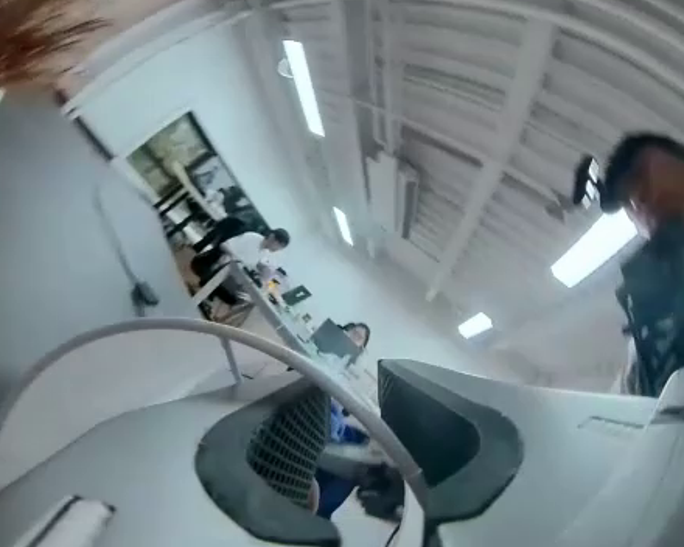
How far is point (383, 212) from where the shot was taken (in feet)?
11.36

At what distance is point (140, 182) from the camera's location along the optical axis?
284.1cm

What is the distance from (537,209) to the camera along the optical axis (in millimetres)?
1811

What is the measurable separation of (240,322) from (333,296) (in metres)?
2.83

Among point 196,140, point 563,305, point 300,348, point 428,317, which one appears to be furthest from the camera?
point 428,317

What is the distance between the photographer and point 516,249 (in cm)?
238.4

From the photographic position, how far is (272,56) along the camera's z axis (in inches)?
86.13

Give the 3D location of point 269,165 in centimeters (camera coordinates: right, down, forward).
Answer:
(-141.5, -205.6, 412.6)

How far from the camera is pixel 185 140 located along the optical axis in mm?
2898

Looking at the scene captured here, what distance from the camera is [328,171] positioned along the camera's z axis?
4216mm

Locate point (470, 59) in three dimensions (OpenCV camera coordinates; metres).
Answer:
(0.999, -1.629, 1.226)

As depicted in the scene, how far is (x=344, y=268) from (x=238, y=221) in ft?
10.52

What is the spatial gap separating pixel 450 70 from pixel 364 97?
96.6 cm

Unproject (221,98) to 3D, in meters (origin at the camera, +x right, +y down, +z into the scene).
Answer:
(-1.807, -2.500, 2.661)

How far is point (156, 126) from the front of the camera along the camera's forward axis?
2.36 metres

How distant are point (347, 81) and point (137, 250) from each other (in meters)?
2.47

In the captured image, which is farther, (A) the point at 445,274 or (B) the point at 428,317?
(B) the point at 428,317

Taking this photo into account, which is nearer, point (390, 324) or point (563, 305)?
point (563, 305)

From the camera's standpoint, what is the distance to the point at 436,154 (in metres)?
2.27

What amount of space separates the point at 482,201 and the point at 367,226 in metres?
2.66

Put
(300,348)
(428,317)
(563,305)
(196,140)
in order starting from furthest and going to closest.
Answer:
(428,317) > (196,140) > (563,305) > (300,348)

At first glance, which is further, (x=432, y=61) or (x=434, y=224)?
(x=434, y=224)

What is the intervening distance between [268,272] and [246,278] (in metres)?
0.19
